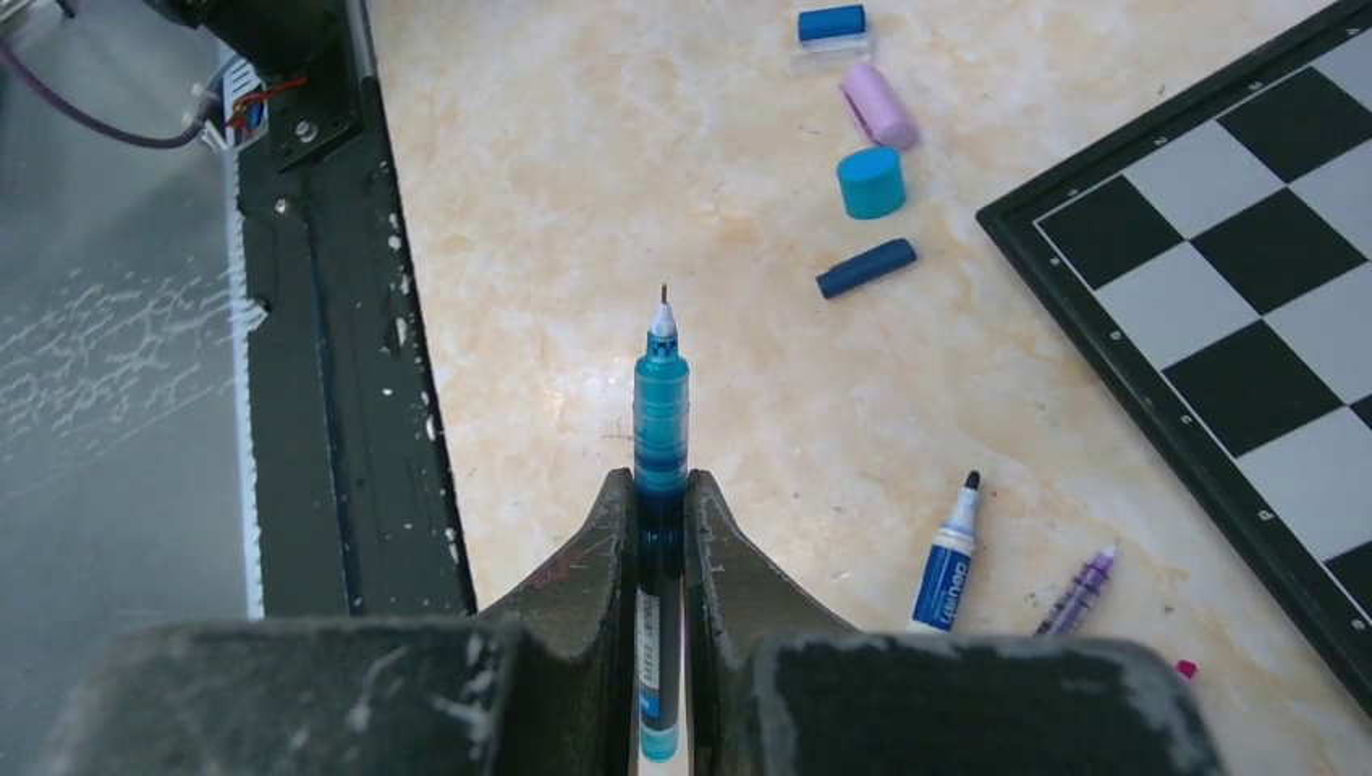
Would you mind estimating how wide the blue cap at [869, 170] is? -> 2.5 centimetres.
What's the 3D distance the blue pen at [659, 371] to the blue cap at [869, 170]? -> 20.9 centimetres.
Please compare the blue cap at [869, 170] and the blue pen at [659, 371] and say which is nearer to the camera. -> The blue pen.
